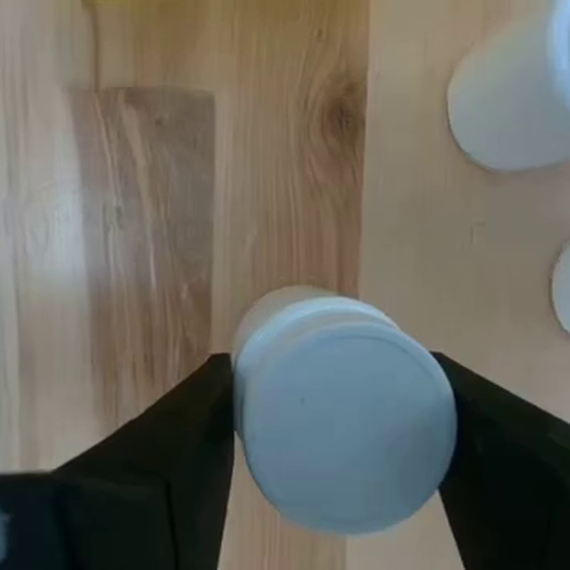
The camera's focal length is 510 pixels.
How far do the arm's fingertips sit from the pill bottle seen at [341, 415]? 26 mm
